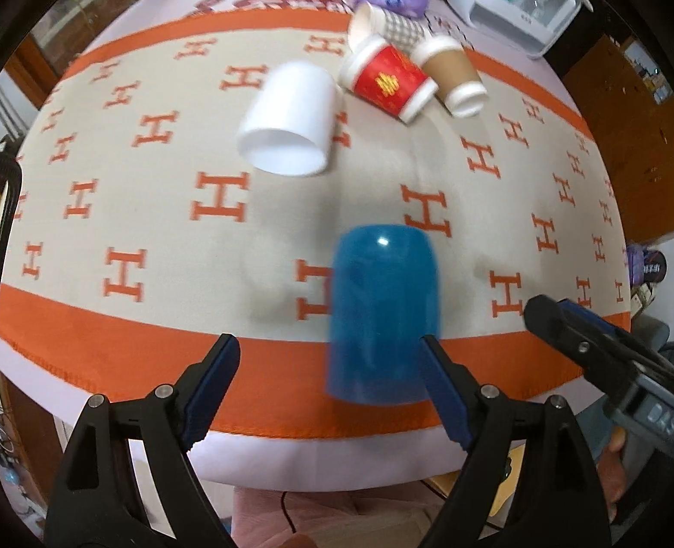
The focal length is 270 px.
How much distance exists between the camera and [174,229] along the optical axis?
0.19 meters

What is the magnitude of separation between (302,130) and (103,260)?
0.700 ft

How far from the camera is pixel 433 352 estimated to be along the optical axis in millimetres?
105

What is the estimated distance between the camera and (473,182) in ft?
0.80

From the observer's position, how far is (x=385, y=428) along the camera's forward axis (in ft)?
0.63

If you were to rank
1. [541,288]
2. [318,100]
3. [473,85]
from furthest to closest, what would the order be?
[541,288], [473,85], [318,100]

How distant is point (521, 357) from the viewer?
0.731 ft

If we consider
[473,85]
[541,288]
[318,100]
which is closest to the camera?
[318,100]

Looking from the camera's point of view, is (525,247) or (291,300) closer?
(291,300)

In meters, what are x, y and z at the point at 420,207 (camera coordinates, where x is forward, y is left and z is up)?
(0.228, -0.076, 0.060)

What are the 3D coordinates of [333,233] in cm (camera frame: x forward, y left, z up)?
(21.2, 0.2, 3.2)

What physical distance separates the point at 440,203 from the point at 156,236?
260 mm

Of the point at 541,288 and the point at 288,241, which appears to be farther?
the point at 541,288

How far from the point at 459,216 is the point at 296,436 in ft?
0.80

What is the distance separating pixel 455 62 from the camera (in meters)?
0.20

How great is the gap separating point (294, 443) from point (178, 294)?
153mm

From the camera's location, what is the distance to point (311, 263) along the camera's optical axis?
206 millimetres

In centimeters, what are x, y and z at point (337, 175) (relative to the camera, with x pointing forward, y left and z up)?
(22.1, -0.1, 8.6)

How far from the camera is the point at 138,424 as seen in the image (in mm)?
56

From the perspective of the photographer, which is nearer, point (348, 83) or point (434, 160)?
point (348, 83)

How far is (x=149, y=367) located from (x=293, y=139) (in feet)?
0.70

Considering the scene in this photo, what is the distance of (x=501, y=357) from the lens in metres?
0.22

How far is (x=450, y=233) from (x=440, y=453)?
21.2 centimetres
